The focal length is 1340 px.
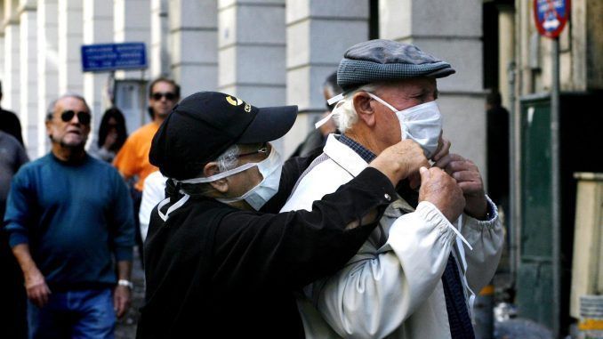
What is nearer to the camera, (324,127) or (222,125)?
(222,125)

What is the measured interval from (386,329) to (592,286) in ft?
21.0

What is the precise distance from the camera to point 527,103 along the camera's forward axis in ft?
35.2

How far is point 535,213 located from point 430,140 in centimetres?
683

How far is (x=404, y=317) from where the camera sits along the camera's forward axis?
333 cm

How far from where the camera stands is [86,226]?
705 centimetres

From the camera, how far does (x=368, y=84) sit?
3725 mm

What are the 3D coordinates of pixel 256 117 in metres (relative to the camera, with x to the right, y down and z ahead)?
(-0.12, -0.14, 3.64)

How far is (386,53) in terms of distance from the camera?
12.0 ft

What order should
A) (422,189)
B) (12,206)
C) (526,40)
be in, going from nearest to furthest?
1. (422,189)
2. (12,206)
3. (526,40)

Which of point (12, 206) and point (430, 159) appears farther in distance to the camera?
point (12, 206)

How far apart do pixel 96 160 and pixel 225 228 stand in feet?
13.2

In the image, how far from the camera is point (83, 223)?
23.1ft

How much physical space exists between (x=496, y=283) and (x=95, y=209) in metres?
6.95

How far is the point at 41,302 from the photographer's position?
689 centimetres

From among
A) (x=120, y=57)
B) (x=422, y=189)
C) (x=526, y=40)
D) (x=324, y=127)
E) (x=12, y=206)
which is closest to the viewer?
(x=422, y=189)

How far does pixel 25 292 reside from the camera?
305 inches

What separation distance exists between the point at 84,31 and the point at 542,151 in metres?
21.8

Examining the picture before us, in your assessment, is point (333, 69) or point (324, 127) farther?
point (333, 69)

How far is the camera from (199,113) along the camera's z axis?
356 cm

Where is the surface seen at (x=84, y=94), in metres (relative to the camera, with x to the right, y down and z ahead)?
(-5.10, -1.75, 31.34)

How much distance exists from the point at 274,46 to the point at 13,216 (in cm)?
974

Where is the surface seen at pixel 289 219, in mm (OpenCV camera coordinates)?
(-30, 125, 3344)
